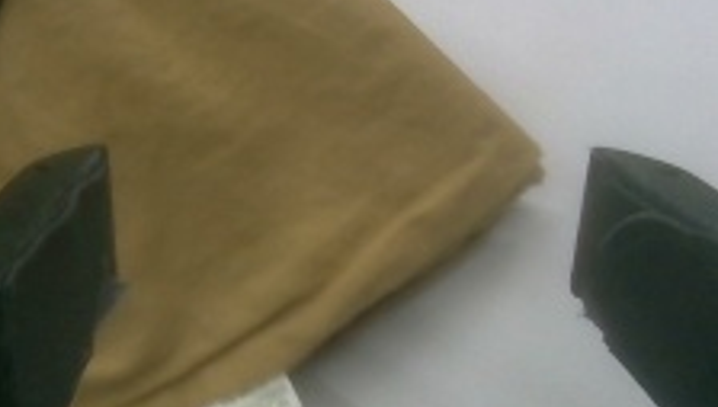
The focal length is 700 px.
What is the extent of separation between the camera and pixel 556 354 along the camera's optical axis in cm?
21.1

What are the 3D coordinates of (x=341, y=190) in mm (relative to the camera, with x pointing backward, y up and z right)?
(-212, 4, -6)

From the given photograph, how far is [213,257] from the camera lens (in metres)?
0.202

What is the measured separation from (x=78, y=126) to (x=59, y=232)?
0.390 ft

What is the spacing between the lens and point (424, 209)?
21.6cm

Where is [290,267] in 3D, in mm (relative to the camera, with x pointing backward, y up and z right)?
(-206, -19, -21)

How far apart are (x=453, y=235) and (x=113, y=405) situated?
110mm

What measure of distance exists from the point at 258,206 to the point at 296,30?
0.053m

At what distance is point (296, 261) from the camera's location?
0.207 meters

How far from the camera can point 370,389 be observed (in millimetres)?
208

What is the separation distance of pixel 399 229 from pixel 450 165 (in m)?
0.027

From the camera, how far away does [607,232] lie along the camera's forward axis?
84 millimetres

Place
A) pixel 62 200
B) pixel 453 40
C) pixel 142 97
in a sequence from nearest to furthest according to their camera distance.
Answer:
pixel 62 200 < pixel 142 97 < pixel 453 40

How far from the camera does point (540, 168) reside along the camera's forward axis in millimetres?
237

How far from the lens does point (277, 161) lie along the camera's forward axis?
204 mm

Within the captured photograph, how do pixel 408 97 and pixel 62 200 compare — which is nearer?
pixel 62 200

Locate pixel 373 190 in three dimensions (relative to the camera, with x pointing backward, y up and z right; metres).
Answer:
(-0.215, 0.004, 0.004)

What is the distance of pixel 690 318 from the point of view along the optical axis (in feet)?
0.243

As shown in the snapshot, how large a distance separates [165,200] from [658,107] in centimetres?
18.7

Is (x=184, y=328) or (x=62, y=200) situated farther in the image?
(x=184, y=328)

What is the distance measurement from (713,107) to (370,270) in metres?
0.151

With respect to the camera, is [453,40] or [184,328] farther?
[453,40]

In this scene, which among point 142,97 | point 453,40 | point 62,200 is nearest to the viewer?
point 62,200
